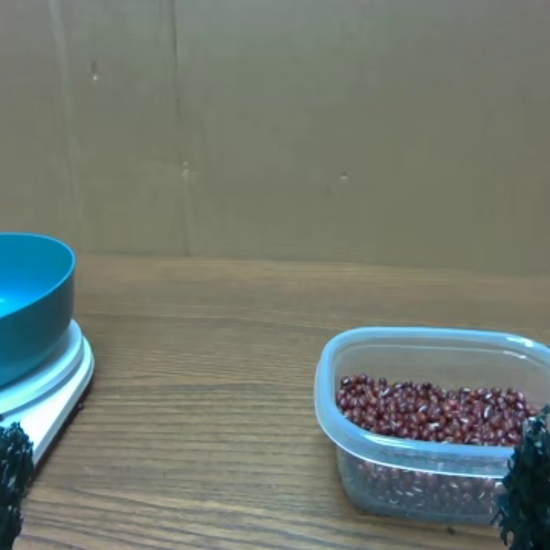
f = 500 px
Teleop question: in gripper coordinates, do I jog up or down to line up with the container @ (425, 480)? The gripper should go down.
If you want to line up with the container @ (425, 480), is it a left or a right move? Should be right.
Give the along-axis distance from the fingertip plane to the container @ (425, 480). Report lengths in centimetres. Something like 12.0 cm.
